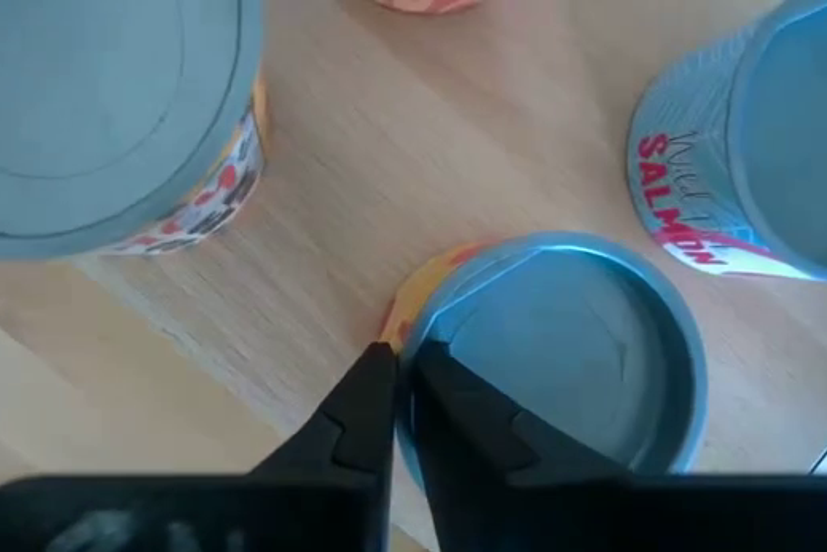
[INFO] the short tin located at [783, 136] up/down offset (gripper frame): Up by 4.7 cm
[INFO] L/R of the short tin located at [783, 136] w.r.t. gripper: Right
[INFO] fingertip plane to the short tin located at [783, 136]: 2.0 cm
